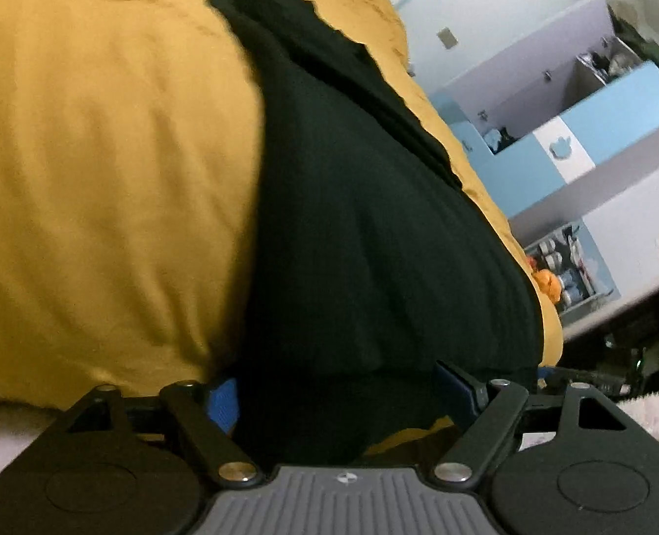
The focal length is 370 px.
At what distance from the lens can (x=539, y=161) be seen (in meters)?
1.709

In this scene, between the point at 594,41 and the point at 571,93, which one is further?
the point at 571,93

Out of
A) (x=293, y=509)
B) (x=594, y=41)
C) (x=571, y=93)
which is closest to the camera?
(x=293, y=509)

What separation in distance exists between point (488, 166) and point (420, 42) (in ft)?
3.151

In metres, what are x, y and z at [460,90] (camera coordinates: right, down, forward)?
(0.780, -1.076, 1.912)

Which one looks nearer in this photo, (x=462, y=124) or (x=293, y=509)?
(x=293, y=509)

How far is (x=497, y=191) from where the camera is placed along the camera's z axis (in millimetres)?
1862

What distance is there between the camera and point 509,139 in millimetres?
2165

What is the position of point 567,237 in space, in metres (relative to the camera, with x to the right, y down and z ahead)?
(1.426, -0.191, 1.846)

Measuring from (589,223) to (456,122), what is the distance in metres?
1.118

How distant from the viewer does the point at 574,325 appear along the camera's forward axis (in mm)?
1860

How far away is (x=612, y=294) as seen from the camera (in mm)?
1726

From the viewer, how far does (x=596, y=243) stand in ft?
6.096

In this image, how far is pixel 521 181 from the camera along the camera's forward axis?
1773 millimetres

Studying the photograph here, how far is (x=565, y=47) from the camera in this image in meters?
1.583

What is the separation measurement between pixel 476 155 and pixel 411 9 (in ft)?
3.347

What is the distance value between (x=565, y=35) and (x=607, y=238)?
1.310m

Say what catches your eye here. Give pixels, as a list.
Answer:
- mustard-yellow bed cover (89, 171)
- black garment (369, 206)
